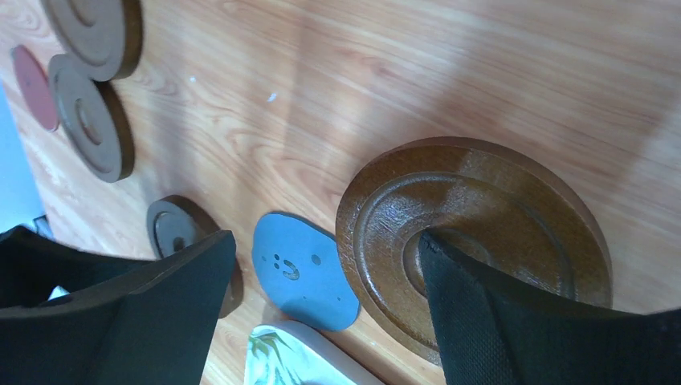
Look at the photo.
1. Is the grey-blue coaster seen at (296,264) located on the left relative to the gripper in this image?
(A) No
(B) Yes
(B) Yes
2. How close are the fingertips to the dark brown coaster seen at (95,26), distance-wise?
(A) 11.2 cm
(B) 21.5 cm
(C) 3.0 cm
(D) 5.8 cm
(B) 21.5 cm
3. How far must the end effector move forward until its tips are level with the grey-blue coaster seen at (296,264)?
2.2 cm.
